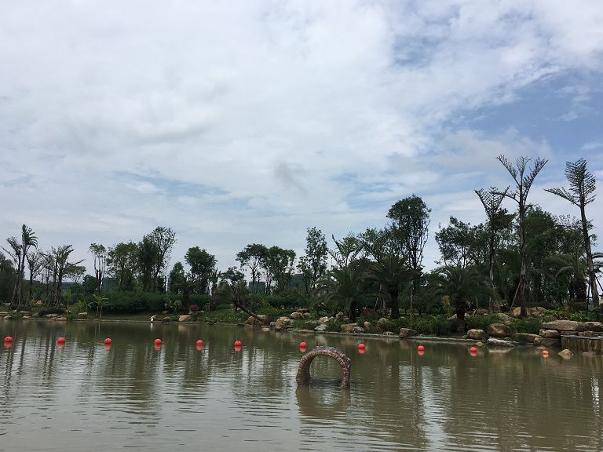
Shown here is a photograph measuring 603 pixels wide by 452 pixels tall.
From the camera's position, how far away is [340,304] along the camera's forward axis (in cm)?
3713

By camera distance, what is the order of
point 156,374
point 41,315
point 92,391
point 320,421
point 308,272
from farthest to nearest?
point 308,272, point 41,315, point 156,374, point 92,391, point 320,421

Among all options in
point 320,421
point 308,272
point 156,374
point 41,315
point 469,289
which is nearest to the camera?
point 320,421

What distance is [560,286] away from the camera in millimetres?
40137

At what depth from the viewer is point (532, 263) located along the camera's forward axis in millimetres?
40630

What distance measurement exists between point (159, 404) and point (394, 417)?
4.92 m

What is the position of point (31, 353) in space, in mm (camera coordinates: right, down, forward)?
(-10641, 5039, 18166)

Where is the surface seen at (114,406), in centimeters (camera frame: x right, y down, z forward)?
(-389, 374, 956)

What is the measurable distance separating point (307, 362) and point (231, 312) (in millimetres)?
39069

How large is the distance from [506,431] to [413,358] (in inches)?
455

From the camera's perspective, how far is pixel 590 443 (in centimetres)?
764

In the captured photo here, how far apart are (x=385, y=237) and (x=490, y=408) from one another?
132 feet

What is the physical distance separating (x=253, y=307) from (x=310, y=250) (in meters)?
13.5

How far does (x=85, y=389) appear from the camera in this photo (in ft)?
36.6

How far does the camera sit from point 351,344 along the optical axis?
84.8ft

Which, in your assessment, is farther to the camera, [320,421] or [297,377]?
[297,377]

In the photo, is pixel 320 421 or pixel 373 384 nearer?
pixel 320 421

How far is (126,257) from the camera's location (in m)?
63.9

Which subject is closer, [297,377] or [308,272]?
[297,377]

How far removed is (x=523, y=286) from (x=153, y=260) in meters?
46.5

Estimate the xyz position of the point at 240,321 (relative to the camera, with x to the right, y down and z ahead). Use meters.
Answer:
(-5.88, 9.23, 44.57)

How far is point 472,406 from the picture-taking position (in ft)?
33.9

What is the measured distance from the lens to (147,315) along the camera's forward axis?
2063 inches
